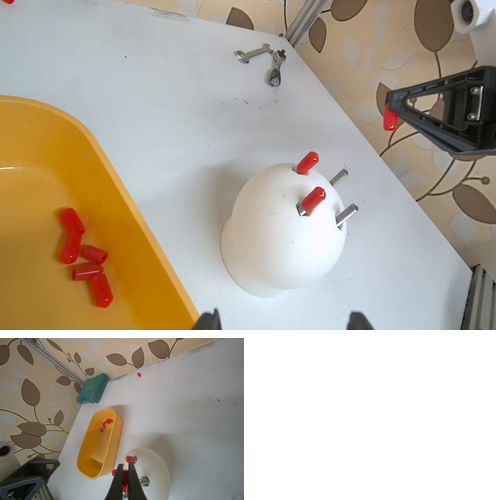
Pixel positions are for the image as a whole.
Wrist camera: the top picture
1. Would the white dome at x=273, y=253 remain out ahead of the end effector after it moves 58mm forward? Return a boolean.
true
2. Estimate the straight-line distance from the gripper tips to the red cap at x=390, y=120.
0.227m
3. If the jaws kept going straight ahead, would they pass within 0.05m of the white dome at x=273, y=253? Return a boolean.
false
